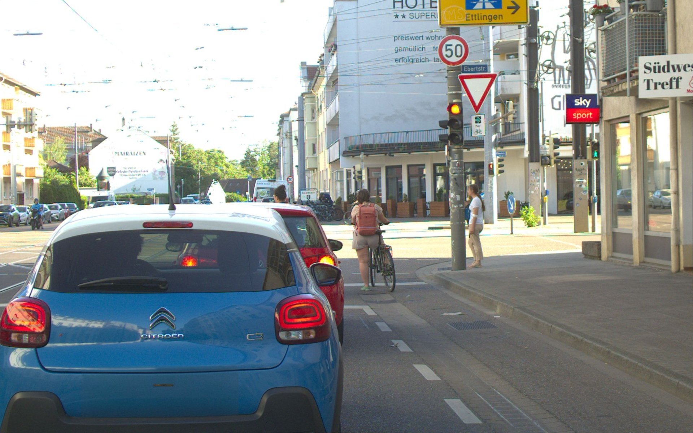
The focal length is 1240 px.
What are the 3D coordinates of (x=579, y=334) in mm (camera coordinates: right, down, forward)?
(2361, 1220, 12405)

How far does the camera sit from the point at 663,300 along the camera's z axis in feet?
49.8

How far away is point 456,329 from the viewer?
14.4 metres

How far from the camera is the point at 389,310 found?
56.7ft

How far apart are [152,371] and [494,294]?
39.9 ft

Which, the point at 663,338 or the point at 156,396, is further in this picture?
the point at 663,338

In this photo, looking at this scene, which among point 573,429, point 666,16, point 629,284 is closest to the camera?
point 573,429

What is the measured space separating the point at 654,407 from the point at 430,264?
1748 centimetres

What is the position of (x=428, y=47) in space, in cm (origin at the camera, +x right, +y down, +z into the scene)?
(506, -977, 7408)

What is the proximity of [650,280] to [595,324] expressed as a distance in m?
5.31

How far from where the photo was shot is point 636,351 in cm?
1090

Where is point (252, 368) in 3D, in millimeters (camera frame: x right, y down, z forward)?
(-416, 702, 5600)

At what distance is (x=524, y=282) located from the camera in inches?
747

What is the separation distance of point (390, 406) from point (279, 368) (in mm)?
3594

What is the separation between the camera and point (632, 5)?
63.2ft

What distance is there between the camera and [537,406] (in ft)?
30.2

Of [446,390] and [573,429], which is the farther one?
[446,390]

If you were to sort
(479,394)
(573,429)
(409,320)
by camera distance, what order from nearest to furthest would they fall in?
(573,429) < (479,394) < (409,320)

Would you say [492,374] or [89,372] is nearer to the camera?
[89,372]

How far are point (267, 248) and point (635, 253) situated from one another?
57.1 ft

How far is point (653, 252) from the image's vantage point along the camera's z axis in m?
21.1

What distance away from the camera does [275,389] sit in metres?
5.60

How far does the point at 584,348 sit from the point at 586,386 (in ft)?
7.30
